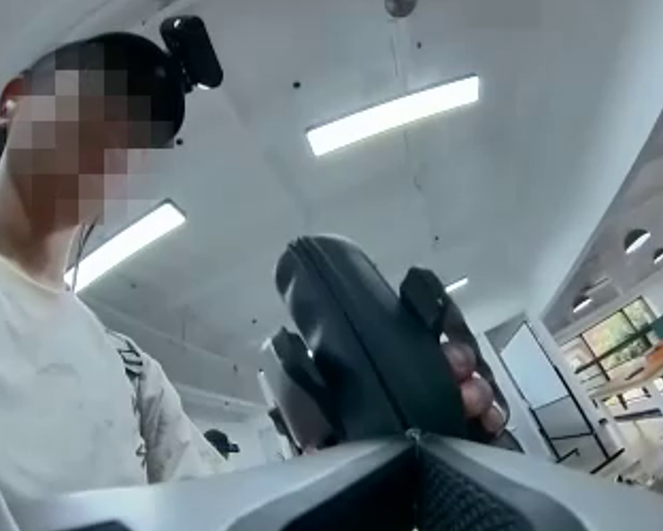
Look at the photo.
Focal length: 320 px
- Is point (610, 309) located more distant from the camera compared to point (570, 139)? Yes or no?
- Yes
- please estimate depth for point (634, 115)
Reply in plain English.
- Around 5.4 ft.
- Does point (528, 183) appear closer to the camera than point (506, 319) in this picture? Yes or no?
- Yes
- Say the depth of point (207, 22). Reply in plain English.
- Depth: 6.1 ft.
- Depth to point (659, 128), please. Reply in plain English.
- Maybe 5.0 ft.
